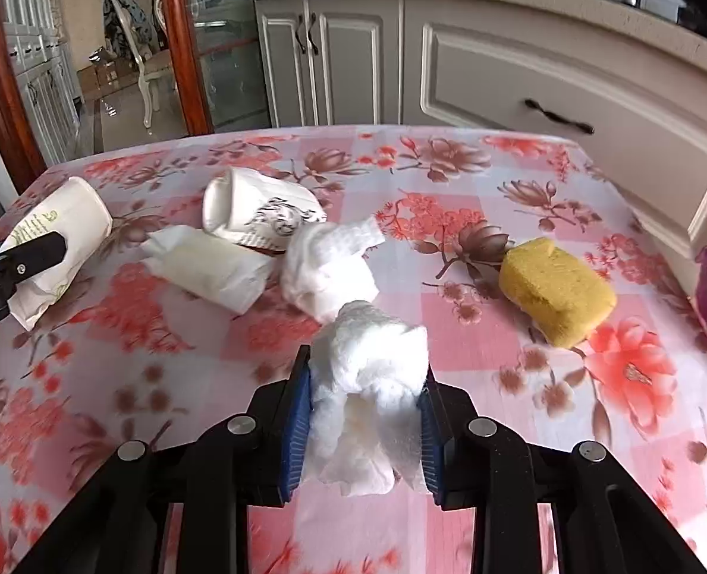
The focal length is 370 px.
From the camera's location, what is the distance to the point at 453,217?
0.27 metres

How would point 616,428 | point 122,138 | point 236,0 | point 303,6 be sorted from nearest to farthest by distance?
point 616,428 → point 303,6 → point 236,0 → point 122,138

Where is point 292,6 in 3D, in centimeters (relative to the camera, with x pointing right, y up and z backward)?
(-18.4, 82.2, -83.7)

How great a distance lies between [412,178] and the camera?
314mm

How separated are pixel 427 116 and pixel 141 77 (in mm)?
2280

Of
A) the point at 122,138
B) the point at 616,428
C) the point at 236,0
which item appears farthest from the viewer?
the point at 122,138

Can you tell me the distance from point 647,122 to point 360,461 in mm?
550

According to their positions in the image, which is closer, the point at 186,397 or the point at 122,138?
the point at 186,397

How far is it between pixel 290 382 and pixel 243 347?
112 mm

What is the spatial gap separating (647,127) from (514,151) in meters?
0.25

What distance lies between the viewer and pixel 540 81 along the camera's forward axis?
0.46 m

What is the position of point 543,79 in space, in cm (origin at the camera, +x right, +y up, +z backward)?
(29.9, 32.4, -45.3)

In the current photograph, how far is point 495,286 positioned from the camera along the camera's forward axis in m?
0.22

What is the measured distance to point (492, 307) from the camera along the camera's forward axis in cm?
21.3

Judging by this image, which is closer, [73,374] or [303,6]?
[73,374]

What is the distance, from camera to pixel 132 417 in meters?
0.17

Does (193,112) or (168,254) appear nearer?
(168,254)

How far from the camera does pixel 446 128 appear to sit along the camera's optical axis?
0.39m

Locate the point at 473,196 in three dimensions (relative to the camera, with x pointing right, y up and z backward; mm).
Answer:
(102, 76, -293)

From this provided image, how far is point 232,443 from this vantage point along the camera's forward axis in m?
0.07

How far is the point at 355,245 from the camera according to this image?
0.549 feet

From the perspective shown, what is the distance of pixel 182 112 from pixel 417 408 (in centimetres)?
152.6

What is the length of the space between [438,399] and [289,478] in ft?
0.14
